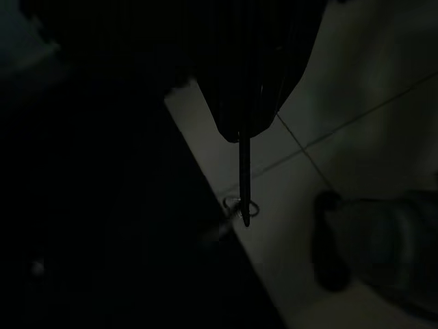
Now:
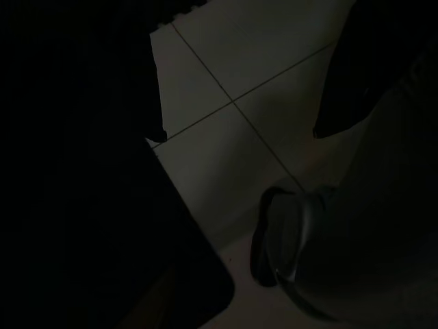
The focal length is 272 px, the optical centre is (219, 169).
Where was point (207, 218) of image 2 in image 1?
[279, 272]
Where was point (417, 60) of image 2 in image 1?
on the gripper
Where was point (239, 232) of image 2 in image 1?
[313, 292]
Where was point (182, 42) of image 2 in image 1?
hidden
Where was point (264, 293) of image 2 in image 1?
out of view
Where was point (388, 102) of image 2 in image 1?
moved
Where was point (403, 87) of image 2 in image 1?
on the gripper
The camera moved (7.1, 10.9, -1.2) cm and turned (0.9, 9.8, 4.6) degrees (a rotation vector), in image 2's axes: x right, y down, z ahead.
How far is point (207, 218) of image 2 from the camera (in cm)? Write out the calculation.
Match in image 1: (279, 272)
Lens distortion: small
With the camera's turn undone = (279, 272) rotated by (-0.9, -9.8, -4.6) degrees = (240, 271)
Shift in y = 271 − 218 = 53 px
Pixels from centre = 271 − 169 = 102 px
Depth = (focal length × move down − pixels from centre × move ahead) ÷ shift = (272 × 10.9 − 102 × (-1.2)) ÷ 53 = (2964.8 − (-122.4)) ÷ 53 = 3087.2 ÷ 53 = 58.2 cm
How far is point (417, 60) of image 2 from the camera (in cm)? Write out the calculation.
Match in image 1: it moves with the camera, so can't triangulate
Estimated depth ≈ 8.1 cm
